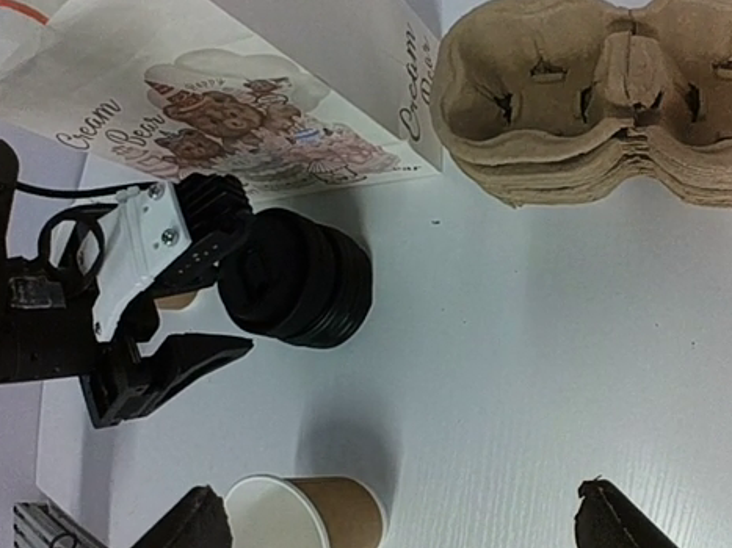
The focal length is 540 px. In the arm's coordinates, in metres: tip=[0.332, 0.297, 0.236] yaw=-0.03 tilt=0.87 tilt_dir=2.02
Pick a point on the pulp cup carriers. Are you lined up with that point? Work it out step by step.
Pulp cup carriers: pixel (635, 96)
Spot straight below the gripper: (594, 426)
Gap right in the picture: about 0.051 m
Gap up in the picture: about 0.153 m
Picture right, in the arm's axes = (cos(yaw), sin(yaw)) = (cos(-0.03), sin(-0.03)) = (1.000, -0.030)
Picture up, in the arm's axes = (-sin(yaw), cos(yaw)) = (0.030, 1.000)
Move = gap right * picture right + gap up * picture up = 0.051 * (1.000, -0.030) + 0.153 * (0.030, 1.000) = (0.056, 0.151) m
Goal = tip + move = (0.332, 0.297) + (0.056, 0.151) = (0.388, 0.448) m
Distance to move = sqrt(0.056^2 + 0.151^2) = 0.161 m
Lined up (within 0.02 m)? 0.161 >= 0.02, so no
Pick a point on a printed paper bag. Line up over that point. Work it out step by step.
Printed paper bag: pixel (210, 74)
Spot straight below the gripper: (594, 426)
Gap right in the picture: about -0.142 m
Gap up in the picture: about 0.182 m
Picture right, in the arm's axes = (cos(yaw), sin(yaw)) = (cos(-0.03), sin(-0.03)) = (1.000, -0.030)
Picture up, in the arm's axes = (-sin(yaw), cos(yaw)) = (0.030, 1.000)
Move = gap right * picture right + gap up * picture up = -0.142 * (1.000, -0.030) + 0.182 * (0.030, 1.000) = (-0.137, 0.186) m
Goal = tip + move = (0.332, 0.297) + (-0.137, 0.186) = (0.195, 0.483) m
Distance to move = sqrt((-0.137)^2 + 0.186^2) = 0.231 m
Lined up before moving (within 0.02 m)? 0.231 >= 0.02, so no
